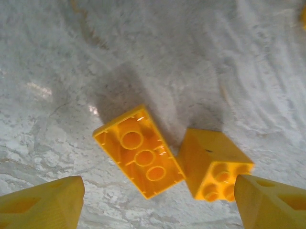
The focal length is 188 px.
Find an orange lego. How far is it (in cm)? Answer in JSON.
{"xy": [210, 165], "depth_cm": 10.7}
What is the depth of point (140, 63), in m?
0.11
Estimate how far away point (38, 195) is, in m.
0.07
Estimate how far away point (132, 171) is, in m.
0.12
